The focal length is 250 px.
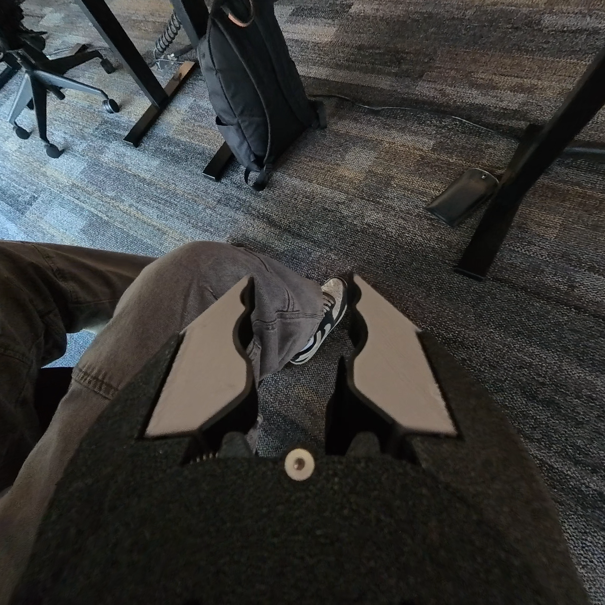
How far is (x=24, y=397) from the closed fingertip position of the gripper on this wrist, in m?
0.354

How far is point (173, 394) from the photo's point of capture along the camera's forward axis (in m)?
0.070

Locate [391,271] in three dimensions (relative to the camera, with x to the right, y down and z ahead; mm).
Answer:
(281, -99, 803)

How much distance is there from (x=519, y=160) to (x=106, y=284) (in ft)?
3.680

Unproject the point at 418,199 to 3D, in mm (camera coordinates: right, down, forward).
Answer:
(391, -344, 852)

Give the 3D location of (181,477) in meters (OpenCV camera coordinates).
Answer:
(-0.024, 0.034, 0.049)

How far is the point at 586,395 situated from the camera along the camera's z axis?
1.993 feet

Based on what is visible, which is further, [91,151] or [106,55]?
[106,55]

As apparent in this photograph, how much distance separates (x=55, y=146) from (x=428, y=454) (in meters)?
2.073

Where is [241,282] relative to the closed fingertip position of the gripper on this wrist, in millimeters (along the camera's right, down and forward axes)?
(-29, 6, -29)

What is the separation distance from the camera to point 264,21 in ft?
2.228

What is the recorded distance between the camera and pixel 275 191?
3.272 ft

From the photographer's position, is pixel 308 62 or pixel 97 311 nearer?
pixel 97 311

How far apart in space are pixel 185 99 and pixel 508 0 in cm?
145.6

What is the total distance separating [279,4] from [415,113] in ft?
3.651

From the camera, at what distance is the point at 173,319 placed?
243 mm

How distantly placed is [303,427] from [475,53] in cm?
149.2

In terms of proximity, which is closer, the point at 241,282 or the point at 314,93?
the point at 241,282

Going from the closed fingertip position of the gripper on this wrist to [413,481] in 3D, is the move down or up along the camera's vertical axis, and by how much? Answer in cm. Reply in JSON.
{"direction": "down", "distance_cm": 5.0}

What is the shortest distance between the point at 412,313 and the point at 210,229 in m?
0.810

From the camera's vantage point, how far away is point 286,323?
358 millimetres

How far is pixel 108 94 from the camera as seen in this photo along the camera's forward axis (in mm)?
1463

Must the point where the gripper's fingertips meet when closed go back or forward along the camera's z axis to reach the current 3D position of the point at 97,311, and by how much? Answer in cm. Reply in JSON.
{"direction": "forward", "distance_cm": 24.1}

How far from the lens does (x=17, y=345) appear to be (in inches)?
11.00

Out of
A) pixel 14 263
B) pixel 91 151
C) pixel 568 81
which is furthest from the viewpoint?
pixel 91 151

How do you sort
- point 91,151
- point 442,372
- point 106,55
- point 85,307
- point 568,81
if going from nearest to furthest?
point 442,372 → point 85,307 → point 568,81 → point 91,151 → point 106,55

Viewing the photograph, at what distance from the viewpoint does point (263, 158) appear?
0.964m
